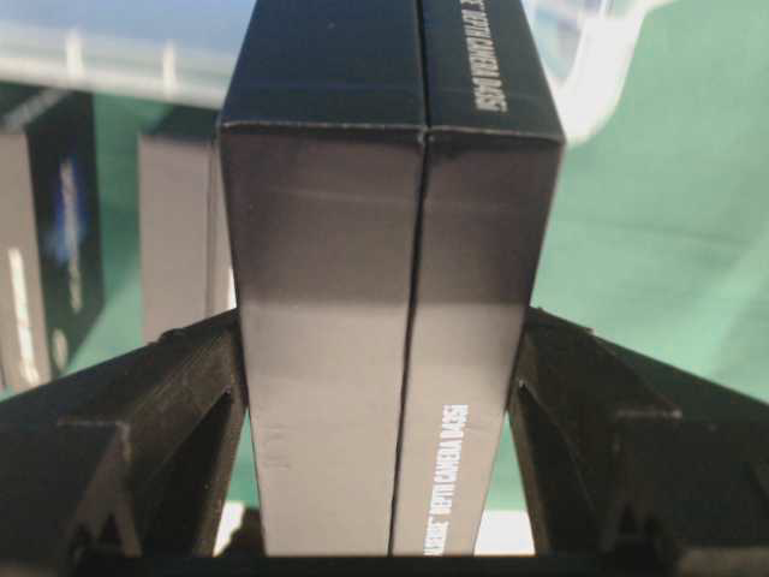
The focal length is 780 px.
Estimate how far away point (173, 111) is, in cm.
39.9
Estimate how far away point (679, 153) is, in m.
0.43
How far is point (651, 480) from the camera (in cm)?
8.7
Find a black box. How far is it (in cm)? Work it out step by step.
Position in the image: (385, 301)
Opposite edges: (236, 278), (534, 278)
Apparent size = 534 - 236 = 298 px
Actual size ~ 4.7 cm
Depth = focal length * actual size / apparent size = 780 * 4.7 / 298 = 12.3 cm
